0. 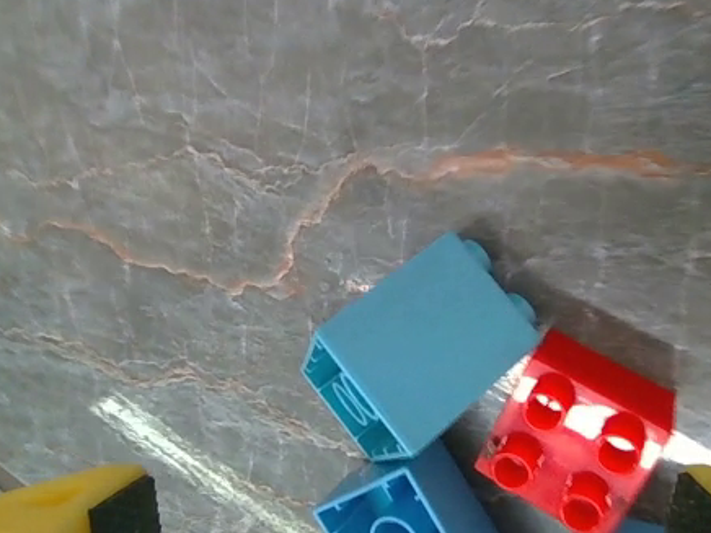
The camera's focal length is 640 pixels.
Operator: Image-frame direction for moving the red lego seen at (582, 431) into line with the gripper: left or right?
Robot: Left.
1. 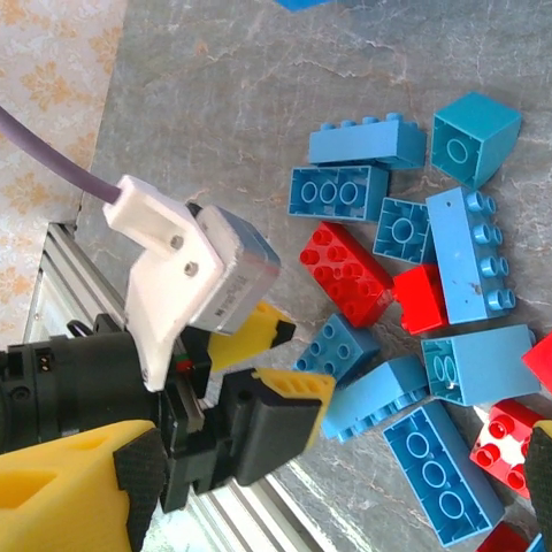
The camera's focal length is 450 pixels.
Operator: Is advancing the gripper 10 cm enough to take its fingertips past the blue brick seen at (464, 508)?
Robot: Yes.
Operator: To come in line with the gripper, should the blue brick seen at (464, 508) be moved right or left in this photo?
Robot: Left.
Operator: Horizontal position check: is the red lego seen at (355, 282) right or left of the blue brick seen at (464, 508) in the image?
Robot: Left.
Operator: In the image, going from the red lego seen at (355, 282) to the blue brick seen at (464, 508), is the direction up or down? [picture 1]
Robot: Down.
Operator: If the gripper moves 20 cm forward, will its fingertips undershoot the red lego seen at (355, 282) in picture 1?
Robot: No.
